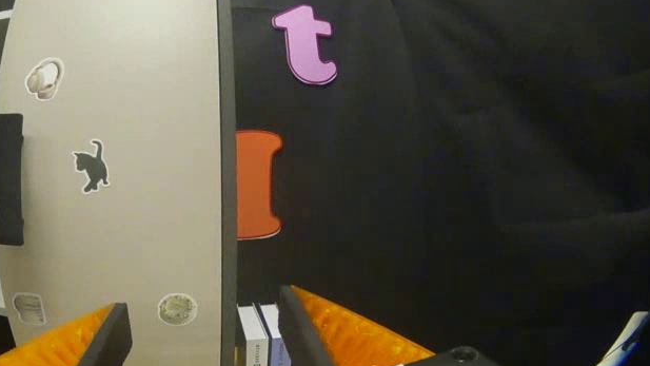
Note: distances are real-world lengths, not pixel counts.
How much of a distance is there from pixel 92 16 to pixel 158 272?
0.339m

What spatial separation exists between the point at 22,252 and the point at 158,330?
181 mm

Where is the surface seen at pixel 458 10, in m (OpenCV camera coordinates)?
(0.470, -0.552, 0.860)

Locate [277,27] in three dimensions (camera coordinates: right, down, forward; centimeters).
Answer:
(-10.5, -49.9, 87.2)

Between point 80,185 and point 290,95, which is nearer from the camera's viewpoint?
point 80,185

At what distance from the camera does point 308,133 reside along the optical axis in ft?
2.941

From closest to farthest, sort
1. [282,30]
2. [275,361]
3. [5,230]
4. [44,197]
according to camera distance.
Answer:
[5,230] → [44,197] → [275,361] → [282,30]

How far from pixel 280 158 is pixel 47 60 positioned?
65.0 cm

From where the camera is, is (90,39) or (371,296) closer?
(90,39)

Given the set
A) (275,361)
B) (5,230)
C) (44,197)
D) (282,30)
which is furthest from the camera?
(282,30)

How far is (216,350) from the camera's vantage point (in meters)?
0.338

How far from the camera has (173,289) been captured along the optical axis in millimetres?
314

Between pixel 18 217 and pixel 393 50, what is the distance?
3.510 ft

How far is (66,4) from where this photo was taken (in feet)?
0.826

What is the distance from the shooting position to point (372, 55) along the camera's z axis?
0.979 meters

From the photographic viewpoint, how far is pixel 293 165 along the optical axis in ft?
2.891

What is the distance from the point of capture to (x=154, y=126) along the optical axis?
30.2 cm

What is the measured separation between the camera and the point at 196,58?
32.0 centimetres

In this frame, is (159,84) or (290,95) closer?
(159,84)

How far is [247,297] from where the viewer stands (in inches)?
33.28

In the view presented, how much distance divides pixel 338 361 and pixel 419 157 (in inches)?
37.81

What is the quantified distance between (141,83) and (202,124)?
3.27 inches

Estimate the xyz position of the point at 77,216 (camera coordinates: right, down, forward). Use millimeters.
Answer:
(-242, 45, 269)
